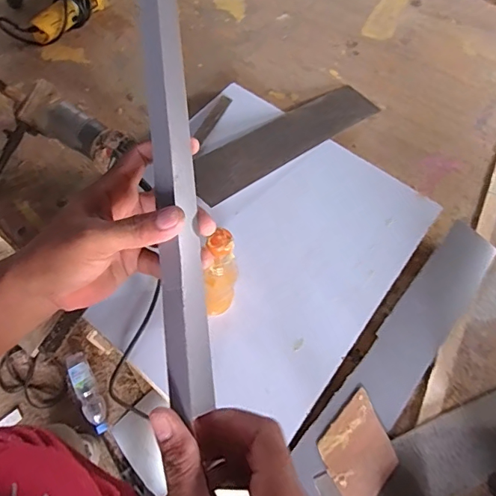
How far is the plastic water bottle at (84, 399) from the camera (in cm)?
137.0
